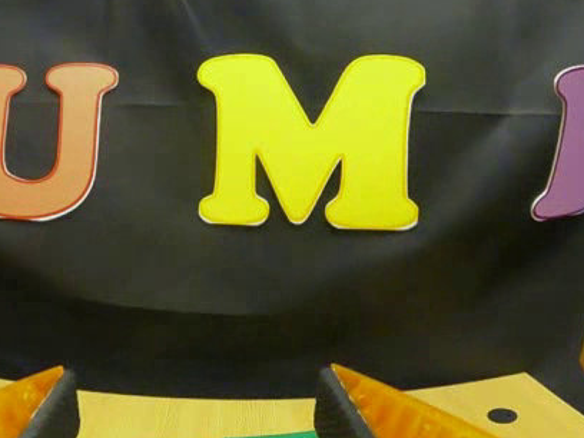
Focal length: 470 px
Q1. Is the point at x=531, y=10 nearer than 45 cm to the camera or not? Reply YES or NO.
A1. NO

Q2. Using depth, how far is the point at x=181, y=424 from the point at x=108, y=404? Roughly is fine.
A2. 12 cm

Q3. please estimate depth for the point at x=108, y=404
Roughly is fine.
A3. 62 cm

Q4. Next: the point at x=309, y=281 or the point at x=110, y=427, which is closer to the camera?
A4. The point at x=110, y=427

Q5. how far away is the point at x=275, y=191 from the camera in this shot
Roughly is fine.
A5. 66 cm

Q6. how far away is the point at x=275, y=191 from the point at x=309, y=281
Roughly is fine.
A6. 17 cm

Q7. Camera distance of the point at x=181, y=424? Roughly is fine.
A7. 61 cm

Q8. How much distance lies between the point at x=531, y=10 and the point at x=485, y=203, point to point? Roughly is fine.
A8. 38 cm

